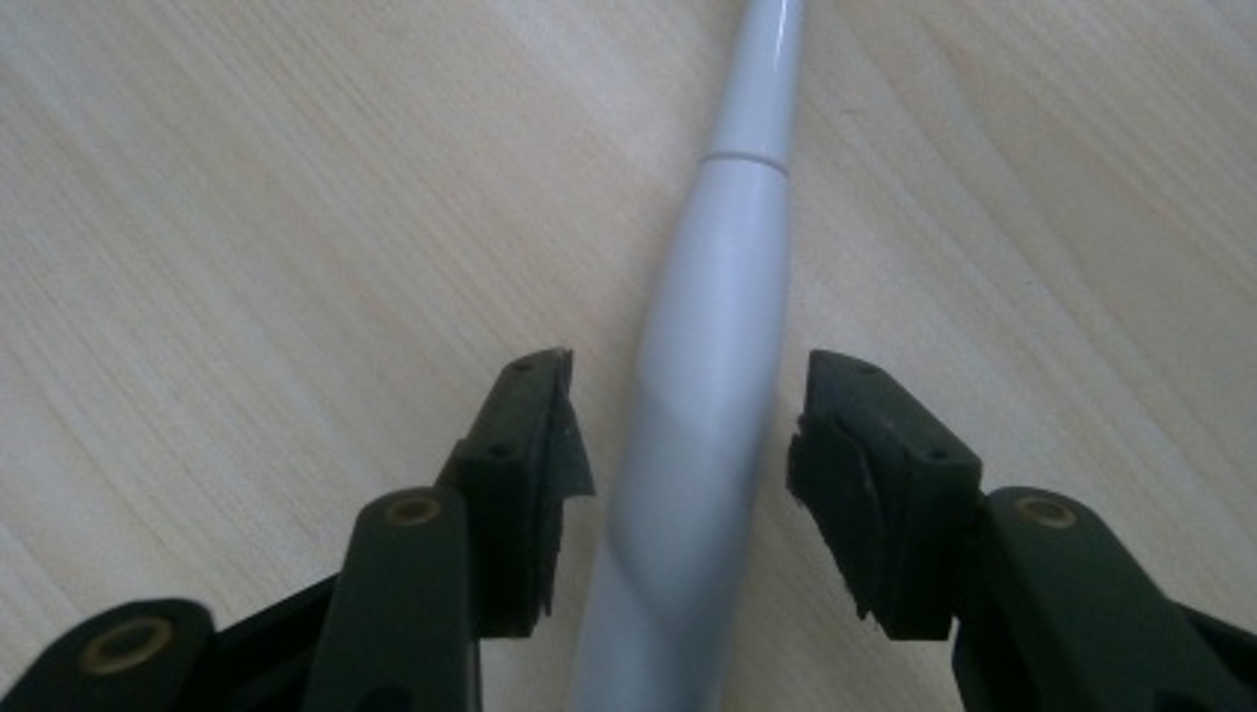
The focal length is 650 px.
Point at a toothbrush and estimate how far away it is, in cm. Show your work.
Location: (653, 645)
Endpoints: (641, 347), (775, 373)
Span in pixels = √((775 - 641)² + (373 - 347)²) = 136 px
Real span ≈ 2.0 cm
Distance = focal length · real span / span in pixels = 650 · 2.0 / 136 = 9.6 cm
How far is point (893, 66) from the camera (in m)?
0.135
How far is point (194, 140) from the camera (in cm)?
13.4
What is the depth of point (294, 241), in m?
0.133
